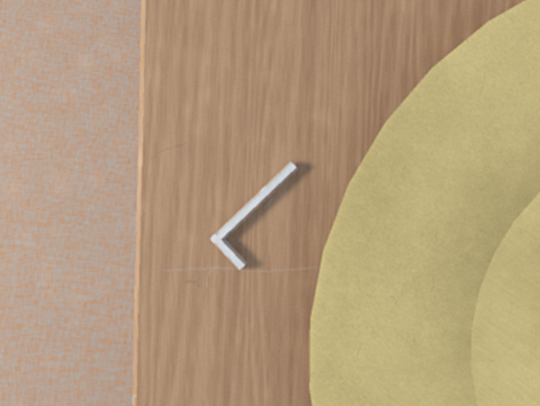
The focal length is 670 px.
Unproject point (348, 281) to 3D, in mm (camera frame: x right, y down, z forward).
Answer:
(26, 25, 215)

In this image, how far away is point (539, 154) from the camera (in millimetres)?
217

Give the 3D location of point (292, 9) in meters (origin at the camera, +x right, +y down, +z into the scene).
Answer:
(0.008, -0.066, 0.229)

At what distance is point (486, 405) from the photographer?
224 mm

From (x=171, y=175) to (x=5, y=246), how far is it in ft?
3.044

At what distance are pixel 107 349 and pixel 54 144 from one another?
33.2cm

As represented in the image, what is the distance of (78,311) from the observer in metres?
1.070

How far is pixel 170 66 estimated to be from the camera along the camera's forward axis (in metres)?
0.233

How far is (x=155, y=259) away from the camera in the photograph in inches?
9.26

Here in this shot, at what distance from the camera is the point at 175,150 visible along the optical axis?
23.4 centimetres

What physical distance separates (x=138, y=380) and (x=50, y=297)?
89.2cm

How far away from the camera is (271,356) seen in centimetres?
23.3

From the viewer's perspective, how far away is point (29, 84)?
3.492 feet
